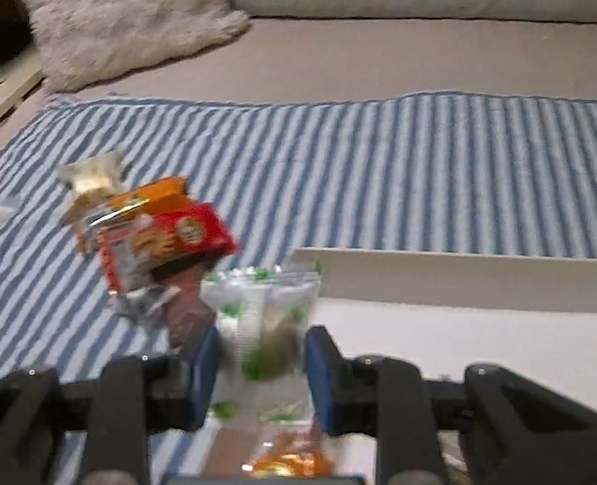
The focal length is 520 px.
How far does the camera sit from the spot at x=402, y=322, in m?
The camera is 0.381m from the spot at x=402, y=322.
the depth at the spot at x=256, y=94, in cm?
The spot at x=256, y=94 sits about 69.2cm away.
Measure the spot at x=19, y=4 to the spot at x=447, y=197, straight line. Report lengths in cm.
That's roughly 106.5cm.
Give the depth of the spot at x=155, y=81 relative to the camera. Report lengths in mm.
Depth: 768mm.
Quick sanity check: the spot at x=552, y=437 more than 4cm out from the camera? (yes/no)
yes
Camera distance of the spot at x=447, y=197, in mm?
473mm or so.
